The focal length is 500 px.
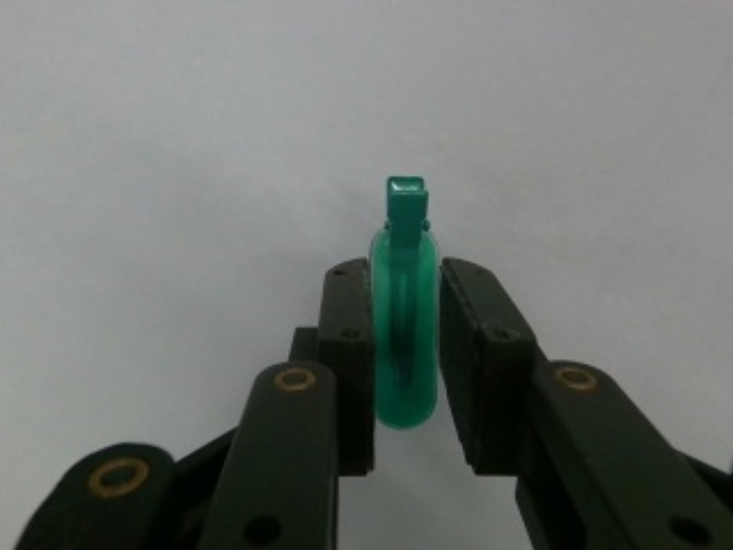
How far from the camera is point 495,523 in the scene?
13.7cm

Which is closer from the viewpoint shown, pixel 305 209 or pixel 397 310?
pixel 397 310

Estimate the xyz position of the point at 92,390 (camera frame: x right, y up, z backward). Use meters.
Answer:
(-0.078, -0.033, -0.140)

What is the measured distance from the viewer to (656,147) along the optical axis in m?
0.130

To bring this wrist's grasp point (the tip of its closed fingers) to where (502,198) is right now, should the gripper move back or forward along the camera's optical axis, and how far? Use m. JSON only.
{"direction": "forward", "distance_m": 0.020}

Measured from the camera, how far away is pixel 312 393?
0.070 meters

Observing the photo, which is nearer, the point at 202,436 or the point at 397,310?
the point at 397,310

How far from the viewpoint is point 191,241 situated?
0.449ft

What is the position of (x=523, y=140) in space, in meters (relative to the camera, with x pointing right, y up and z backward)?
(0.041, 0.035, -0.131)

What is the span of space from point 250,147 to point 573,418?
4.17 inches

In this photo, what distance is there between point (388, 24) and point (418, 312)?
8.2 centimetres

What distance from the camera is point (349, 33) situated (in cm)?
13.2

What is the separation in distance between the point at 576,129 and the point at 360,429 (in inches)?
3.88

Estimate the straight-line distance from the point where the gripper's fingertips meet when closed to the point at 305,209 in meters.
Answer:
0.043

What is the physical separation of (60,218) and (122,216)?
1.8 centimetres

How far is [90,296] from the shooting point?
139 mm

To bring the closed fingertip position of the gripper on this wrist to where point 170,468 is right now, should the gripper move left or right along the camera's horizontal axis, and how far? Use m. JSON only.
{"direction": "left", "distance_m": 0.032}

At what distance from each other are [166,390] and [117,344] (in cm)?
1.9

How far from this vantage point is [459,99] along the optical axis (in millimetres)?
131

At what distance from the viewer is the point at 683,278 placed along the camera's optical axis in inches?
5.15

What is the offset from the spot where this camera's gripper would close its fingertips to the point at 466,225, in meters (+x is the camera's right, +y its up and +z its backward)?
(0.018, 0.022, -0.020)

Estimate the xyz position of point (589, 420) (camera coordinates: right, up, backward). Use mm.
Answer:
(29, -19, -64)

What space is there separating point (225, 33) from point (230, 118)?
2.3cm

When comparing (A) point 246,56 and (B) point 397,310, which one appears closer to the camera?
(B) point 397,310

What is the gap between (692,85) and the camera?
129mm
